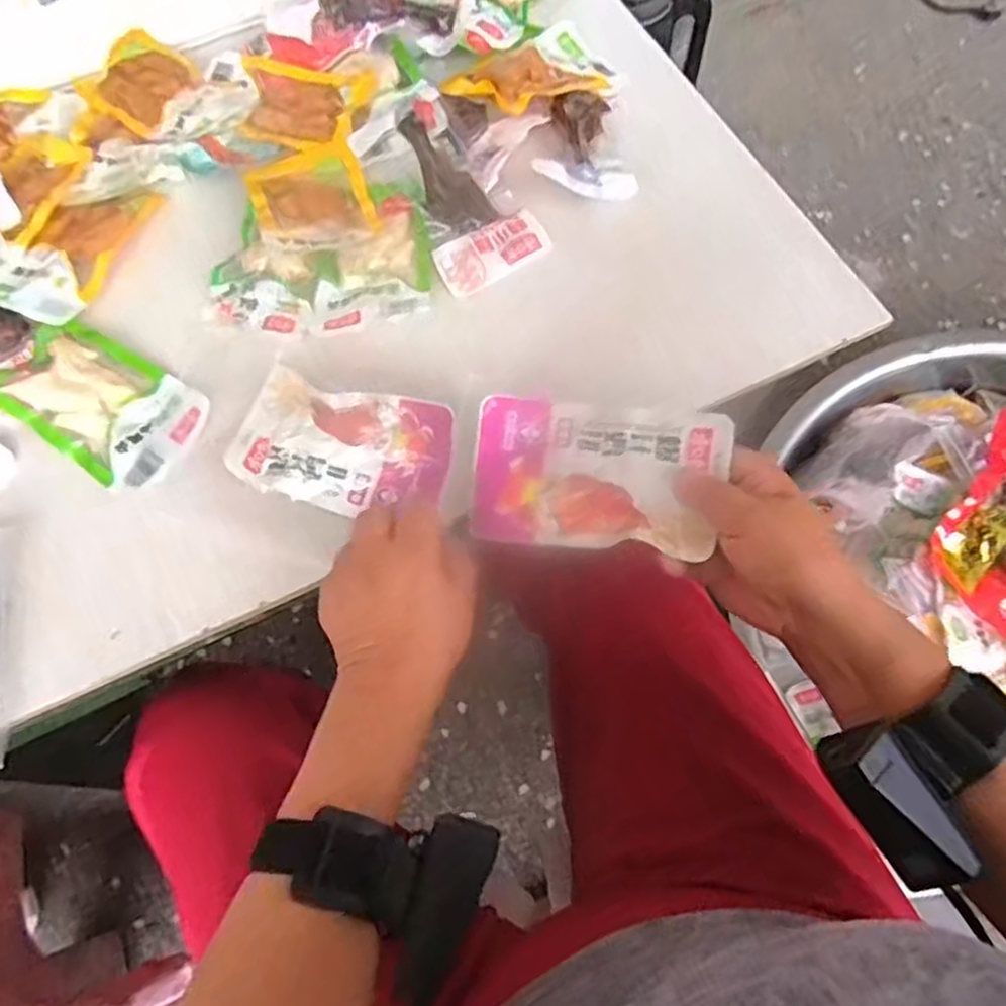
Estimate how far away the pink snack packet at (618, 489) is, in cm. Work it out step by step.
Endpoints: (475, 455), (729, 477)
True span ≈ 14.2 cm
Span in pixels = √((729 − 475)² + (477 − 455)²) = 255 px
Focal length ≈ 730 px
Distance from the camera = focal length × true span ÷ span in pixels = 730 × 14.2 ÷ 255 = 40.7 cm
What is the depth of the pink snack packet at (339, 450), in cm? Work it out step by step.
Endpoints: (241, 424), (447, 474)
True span ≈ 13.1 cm
Span in pixels = √((447 − 241)² + (474 − 424)²) = 212 px
Distance from the camera = focal length × true span ÷ span in pixels = 730 × 13.1 ÷ 212 = 45.1 cm
